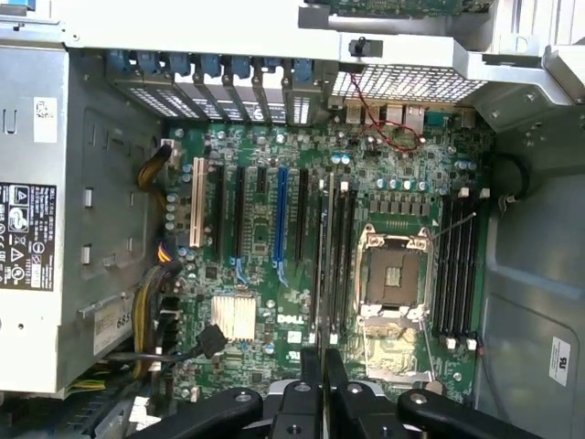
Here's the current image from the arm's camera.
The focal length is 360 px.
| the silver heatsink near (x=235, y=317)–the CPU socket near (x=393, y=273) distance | 16.4 cm. |
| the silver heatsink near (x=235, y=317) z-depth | 35.7 cm. |
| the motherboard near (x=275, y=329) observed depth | 36.8 cm. |
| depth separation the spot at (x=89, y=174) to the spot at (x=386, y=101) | 8.3 cm. |
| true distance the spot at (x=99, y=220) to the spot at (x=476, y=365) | 37.4 cm. |
